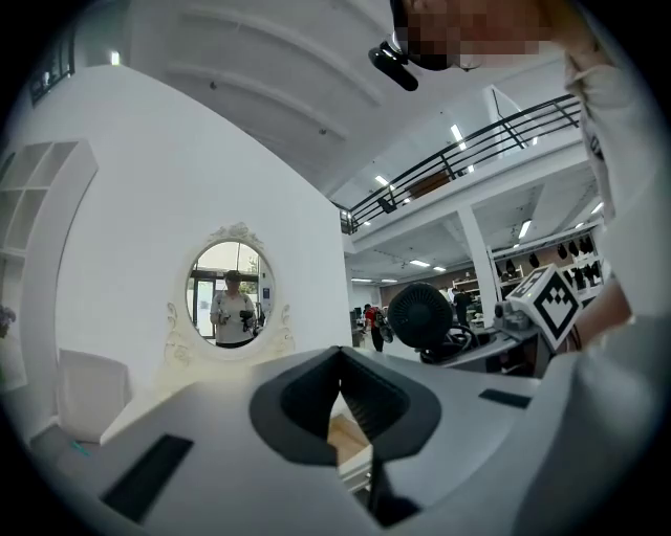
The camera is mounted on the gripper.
(1) Which is at a greater distance from the camera, the spot at (372, 164) or the spot at (291, 295)?
Solution: the spot at (372, 164)
(2) I'd like the distance from the camera to the spot at (200, 347). [mm] No need to be exact.
Solution: 549 mm
(3) Let me know the depth of the spot at (317, 265). [mm] No need to be exact.
Solution: 1112 mm
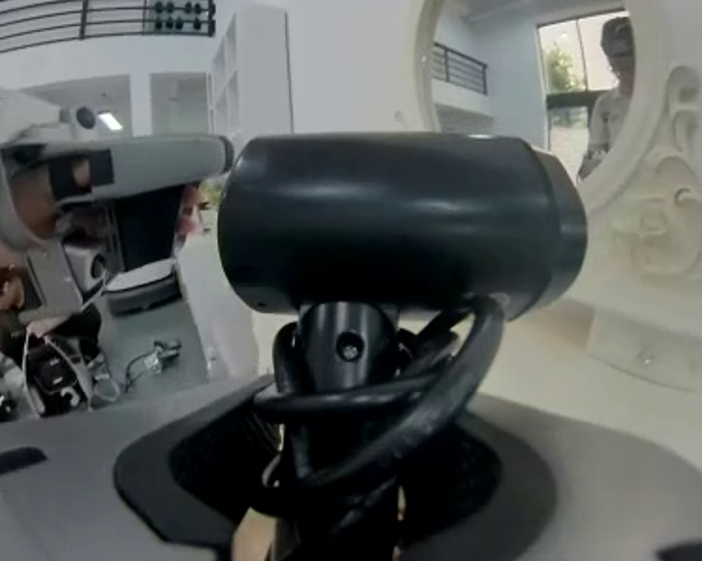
(4) Which is at a greater distance from the camera, the hair dryer at (385, 220) or the spot at (96, 177)?
Solution: the spot at (96, 177)
(5) I'd like the distance from the camera to the spot at (122, 288). [mm] No need to be exact.
Solution: 1933 mm
(6) Let me know the depth of the spot at (350, 329). [mm] No need to be exact.
Solution: 86 mm
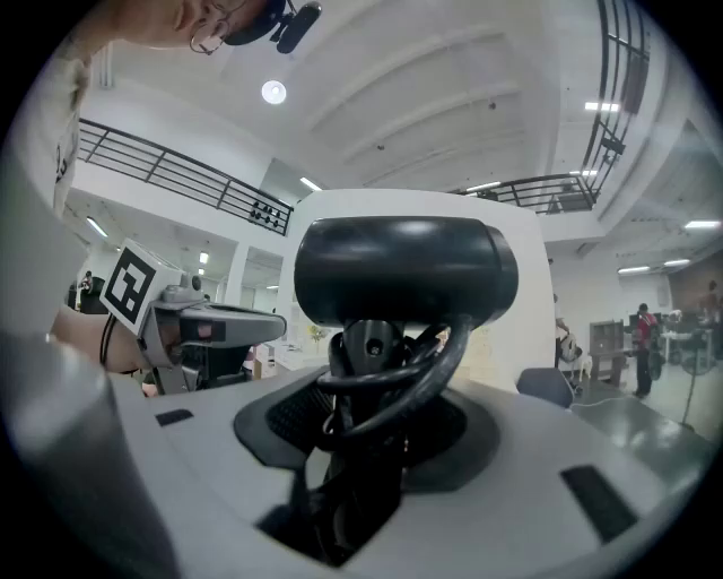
(7) Which is at a greater distance from the camera, the hair dryer at (404, 273) or the spot at (401, 197)?
Solution: the spot at (401, 197)
(8) I'd like the distance from the camera to the spot at (282, 245). [mm] No need to be exact.
Solution: 3600 mm
(9) Let me know the depth of the spot at (334, 179). [mm] No need to be exact.
Solution: 4835 mm
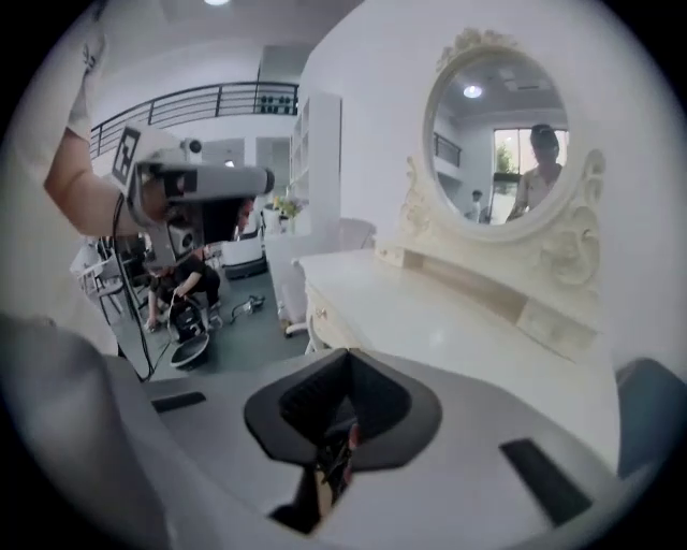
(10) Which is at a greater distance from the camera, the spot at (356, 228) or the spot at (479, 269)?
Solution: the spot at (356, 228)
(11) I'd like the distance from the camera to the spot at (390, 329). [mm] No need to be exact.
Solution: 304 mm
(12) Let me know the depth of the spot at (434, 240). [mm] No need to be exact.
Solution: 542 mm
